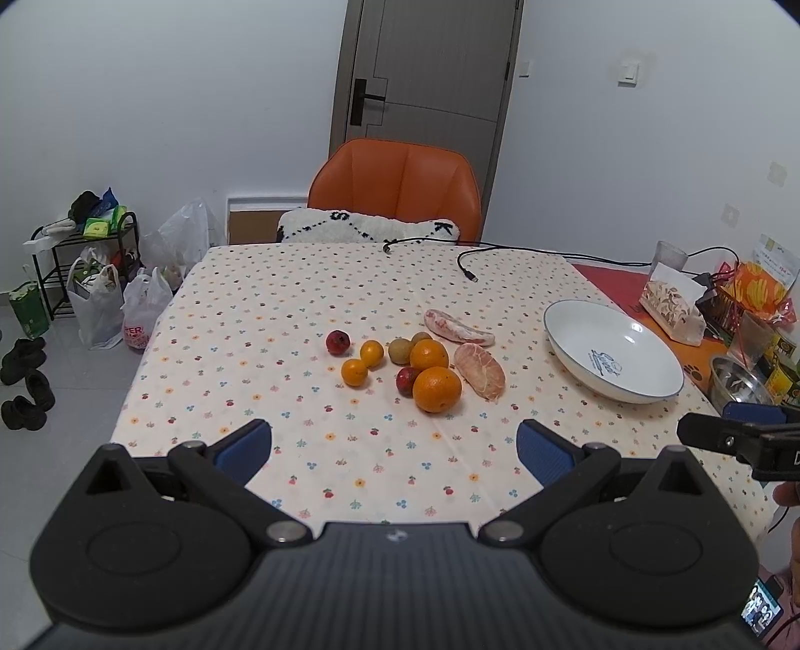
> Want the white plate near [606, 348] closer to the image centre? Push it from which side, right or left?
Right.
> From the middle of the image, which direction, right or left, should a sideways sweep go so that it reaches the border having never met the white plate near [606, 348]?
Left.
